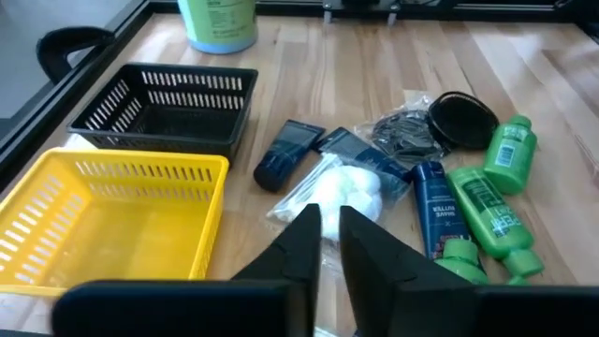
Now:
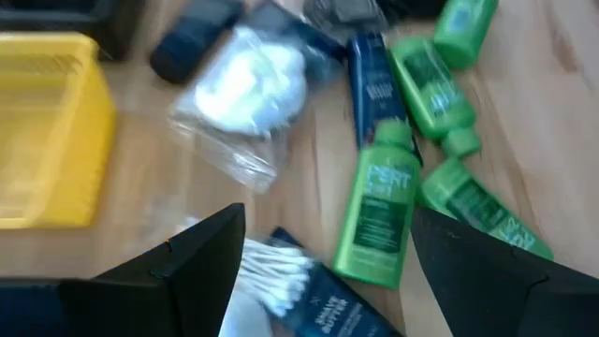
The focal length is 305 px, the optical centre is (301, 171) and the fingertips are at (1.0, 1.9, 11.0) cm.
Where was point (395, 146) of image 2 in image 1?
[464, 261]
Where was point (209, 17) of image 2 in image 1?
[301, 142]
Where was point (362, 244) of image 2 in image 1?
out of view
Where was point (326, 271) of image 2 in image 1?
out of view
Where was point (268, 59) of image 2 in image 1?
[351, 180]
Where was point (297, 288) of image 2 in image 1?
out of view
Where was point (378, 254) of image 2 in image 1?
out of view
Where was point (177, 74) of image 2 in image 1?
[275, 185]
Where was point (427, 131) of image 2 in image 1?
[489, 248]
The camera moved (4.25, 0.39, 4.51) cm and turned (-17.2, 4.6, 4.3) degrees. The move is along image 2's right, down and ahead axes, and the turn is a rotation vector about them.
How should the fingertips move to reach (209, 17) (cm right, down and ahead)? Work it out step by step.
Match in image 1: (301, 142)
Lens distortion: small
With the camera's turn undone = (301, 142) rotated by (17.2, -4.6, -4.3) degrees = (269, 45)
Disparity in x = 269 - 209 = 60 px
Pixels from centre = 269 - 301 = -32 px
Depth = (focal length * move right - pixels from centre * move ahead) / disparity = (305 * 4.25 - (-32) * 4.51) / 60 = (1296.25 - (-144.32)) / 60 = 1440.57 / 60 = 24.0 cm
Right of the camera = (x - centre x) * depth / focal length = (209 - 301) * 24.0 / 305 = -7.2 cm
Down from the camera = (y - centre y) * depth / focal length = (17 - 171) * 24.0 / 305 = -12.1 cm
From the fingertips = (right, down, depth) - fingertips = (-7.2, -12.1, 24.0) - (1.0, 1.9, 11.0) = (-8.2, -14.0, 13.0) cm
Between the fingers? no
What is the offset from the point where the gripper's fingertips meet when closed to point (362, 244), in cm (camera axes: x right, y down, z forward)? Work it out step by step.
Match in image 1: out of view, so can't triangulate
Depth: about 16.6 cm
Right of the camera = (x - centre x) * depth / focal length = (362 - 301) * 16.6 / 305 = 3.3 cm
Down from the camera = (y - centre y) * depth / focal length = (244 - 171) * 16.6 / 305 = 4.0 cm
From the fingertips = (right, down, depth) - fingertips = (3.3, 4.0, 16.6) - (1.0, 1.9, 11.0) = (2.3, 2.1, 5.6) cm
Between the fingers? no
